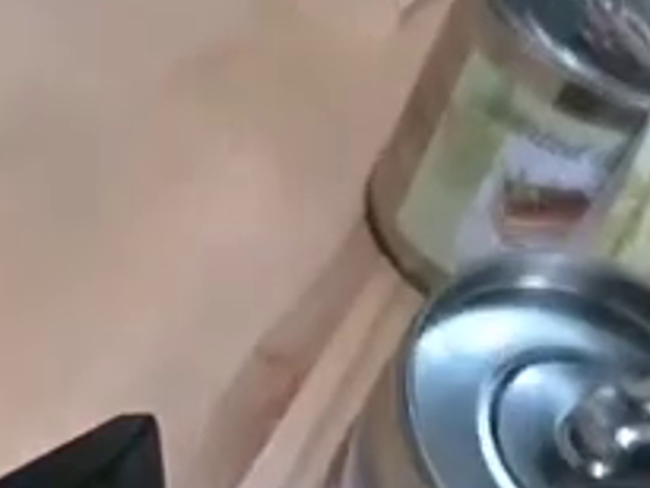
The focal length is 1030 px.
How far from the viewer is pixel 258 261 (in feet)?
0.967

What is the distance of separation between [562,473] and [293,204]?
0.161 metres

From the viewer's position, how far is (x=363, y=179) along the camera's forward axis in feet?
1.085

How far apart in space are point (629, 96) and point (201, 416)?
131 millimetres

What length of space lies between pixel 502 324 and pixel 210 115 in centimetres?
16.9

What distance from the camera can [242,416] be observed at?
0.260 meters

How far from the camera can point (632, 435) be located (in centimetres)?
17.5

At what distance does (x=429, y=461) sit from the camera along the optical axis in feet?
0.535

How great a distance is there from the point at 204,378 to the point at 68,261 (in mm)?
49

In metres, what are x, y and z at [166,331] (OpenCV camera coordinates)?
(-0.040, 0.023, 0.270)

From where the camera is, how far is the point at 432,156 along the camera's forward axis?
0.283m

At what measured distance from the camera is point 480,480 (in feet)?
0.537

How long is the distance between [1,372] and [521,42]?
14.8 cm

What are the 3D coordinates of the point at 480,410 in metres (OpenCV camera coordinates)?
(0.027, 0.028, 0.172)

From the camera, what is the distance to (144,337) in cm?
26.8

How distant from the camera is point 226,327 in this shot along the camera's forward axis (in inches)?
10.87

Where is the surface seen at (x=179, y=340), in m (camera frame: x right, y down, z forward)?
(-0.037, 0.025, 0.270)
